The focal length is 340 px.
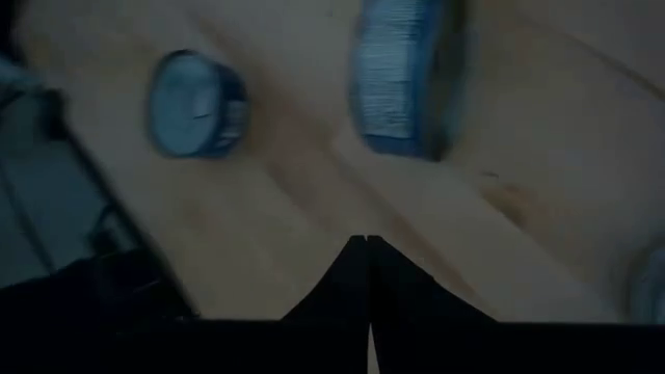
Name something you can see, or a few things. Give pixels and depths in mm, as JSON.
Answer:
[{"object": "tipped can", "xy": [400, 72], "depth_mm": 137}]

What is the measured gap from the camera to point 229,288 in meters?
0.291

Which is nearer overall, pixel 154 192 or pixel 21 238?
pixel 154 192

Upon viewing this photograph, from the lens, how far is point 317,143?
0.810 feet

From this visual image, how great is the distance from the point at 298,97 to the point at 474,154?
0.432ft

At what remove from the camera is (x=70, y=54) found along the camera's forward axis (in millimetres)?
395

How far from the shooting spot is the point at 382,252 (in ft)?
0.287

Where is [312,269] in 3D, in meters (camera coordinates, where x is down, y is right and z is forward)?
(0.060, -0.016, 0.252)

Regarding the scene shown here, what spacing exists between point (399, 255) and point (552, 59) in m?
0.162

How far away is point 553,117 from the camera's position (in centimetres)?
18.1

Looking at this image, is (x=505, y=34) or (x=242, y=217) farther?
(x=242, y=217)

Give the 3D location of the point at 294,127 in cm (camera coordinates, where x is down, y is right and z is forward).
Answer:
(-4.7, -3.0, 25.5)

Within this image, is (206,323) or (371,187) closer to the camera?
(206,323)

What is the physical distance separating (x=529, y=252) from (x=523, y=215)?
0.070ft

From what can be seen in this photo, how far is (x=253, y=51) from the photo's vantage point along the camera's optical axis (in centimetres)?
27.1

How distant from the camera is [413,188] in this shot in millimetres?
216

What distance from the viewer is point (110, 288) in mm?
283

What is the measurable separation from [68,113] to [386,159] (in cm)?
40.3
